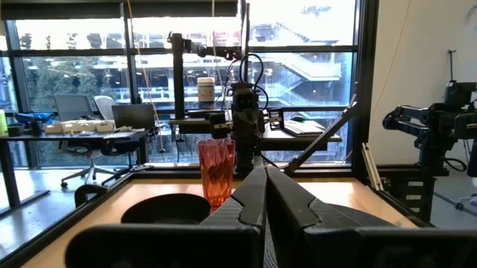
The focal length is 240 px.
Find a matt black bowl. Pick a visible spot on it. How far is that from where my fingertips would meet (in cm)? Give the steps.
Where the fingertips would meet: pixel (263, 178), depth ~ 11.0 cm
Matt black bowl: pixel (174, 208), depth ~ 50.7 cm
Forward = object depth - fingertip depth = 50.7 - 11.0 = 39.7 cm
Right of the fingertips ~ -14.9 cm
Down from the fingertips ~ 13.4 cm
Straight-line distance = sqrt(forward**2 + right**2 + down**2) = sqrt(39.7**2 + (-14.9)**2 + 13.4**2) = 44.5 cm
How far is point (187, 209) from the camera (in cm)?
50.4
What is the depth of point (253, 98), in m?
0.61
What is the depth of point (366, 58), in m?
0.69
